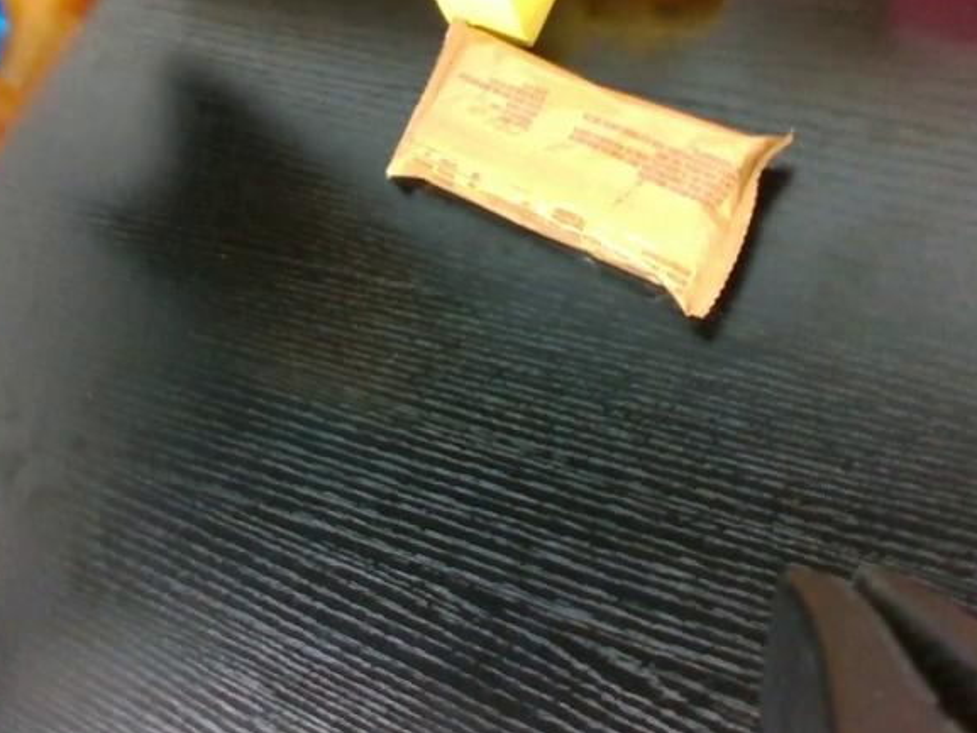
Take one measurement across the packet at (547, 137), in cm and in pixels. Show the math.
Physical span ~ 12.9 cm
Edges: (428, 83), (747, 228)
Apparent span = sqrt((747 - 428)**2 + (228 - 83)**2) = 350 px
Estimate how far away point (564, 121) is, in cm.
35.6
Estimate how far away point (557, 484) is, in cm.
34.0
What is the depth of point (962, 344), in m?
0.311
